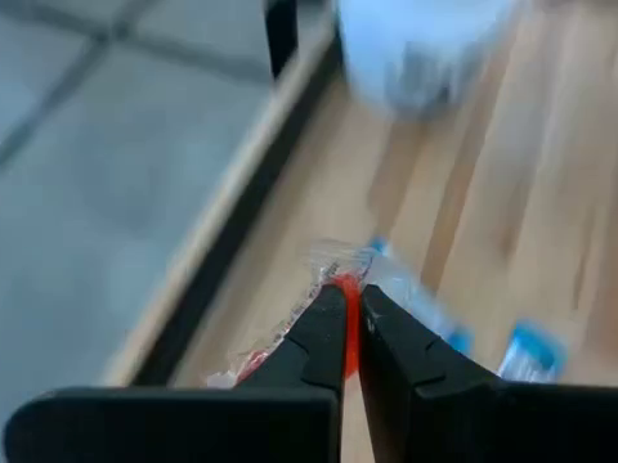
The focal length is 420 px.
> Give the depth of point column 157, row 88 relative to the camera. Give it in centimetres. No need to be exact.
Approximately 162 centimetres.
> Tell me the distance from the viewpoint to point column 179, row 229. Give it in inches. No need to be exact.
It's roughly 52 inches from the lens.
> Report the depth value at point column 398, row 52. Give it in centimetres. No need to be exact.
About 29 centimetres from the camera.
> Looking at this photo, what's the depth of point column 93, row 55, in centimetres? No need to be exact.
It's 174 centimetres away.
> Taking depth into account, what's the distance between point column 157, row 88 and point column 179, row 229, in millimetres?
Best guess: 654 millimetres.
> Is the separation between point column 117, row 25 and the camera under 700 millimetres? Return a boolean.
False
